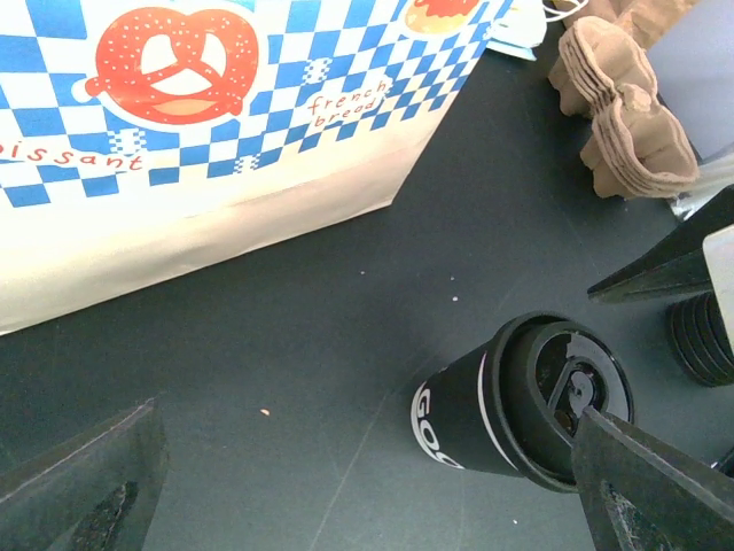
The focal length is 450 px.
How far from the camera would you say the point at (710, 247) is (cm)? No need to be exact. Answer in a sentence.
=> Along the camera's viewing axis, the point at (710, 247) is 12 centimetres out.
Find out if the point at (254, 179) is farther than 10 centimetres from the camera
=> Yep.
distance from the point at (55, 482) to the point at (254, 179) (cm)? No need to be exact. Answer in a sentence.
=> Between the point at (55, 482) and the point at (254, 179), the distance is 17 centimetres.
